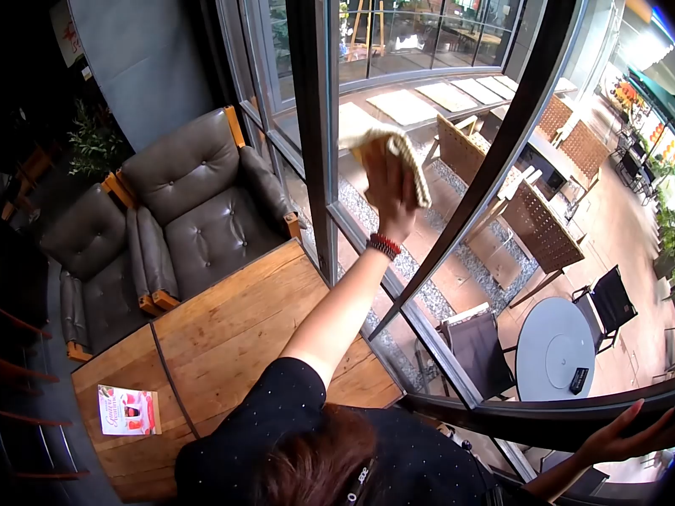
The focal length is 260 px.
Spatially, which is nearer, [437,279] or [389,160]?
[389,160]

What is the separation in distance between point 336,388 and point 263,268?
0.44m

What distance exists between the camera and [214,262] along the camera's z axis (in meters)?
1.06

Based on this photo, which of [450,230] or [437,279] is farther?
[437,279]

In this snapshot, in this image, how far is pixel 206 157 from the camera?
3.388ft

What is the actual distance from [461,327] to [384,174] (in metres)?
1.18

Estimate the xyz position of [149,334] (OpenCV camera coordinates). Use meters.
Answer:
(-0.642, 0.283, 0.685)

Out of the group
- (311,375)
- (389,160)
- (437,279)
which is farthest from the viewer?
(437,279)

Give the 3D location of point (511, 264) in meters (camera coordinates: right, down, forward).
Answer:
(1.430, 0.100, 1.788)

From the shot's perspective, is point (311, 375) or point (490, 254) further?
point (490, 254)

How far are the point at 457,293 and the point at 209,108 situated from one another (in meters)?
1.89

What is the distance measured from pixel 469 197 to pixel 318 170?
1.497 ft

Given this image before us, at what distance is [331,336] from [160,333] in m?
0.70

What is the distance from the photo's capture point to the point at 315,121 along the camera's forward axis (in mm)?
497

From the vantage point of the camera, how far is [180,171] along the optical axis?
1011mm

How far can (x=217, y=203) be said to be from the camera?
48.44 inches

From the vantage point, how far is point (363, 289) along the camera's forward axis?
364 mm

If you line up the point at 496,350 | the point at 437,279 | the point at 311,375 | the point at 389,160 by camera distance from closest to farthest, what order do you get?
the point at 311,375, the point at 389,160, the point at 496,350, the point at 437,279

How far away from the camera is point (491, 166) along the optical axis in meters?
0.20

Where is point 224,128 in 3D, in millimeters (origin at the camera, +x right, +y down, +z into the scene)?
(-513, -566, 1000)

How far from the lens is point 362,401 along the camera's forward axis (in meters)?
0.63

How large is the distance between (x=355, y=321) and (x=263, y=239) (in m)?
0.91

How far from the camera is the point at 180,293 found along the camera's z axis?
3.095 ft
